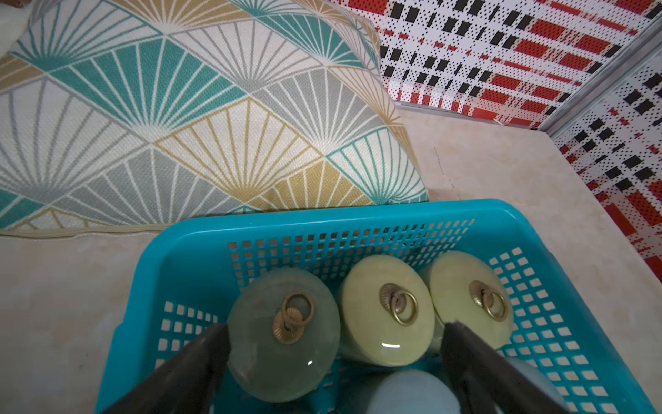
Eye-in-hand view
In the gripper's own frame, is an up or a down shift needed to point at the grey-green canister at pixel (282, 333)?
down

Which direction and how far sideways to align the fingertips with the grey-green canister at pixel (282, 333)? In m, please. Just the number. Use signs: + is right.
-0.034

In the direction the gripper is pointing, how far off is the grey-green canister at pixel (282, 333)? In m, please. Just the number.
0.039

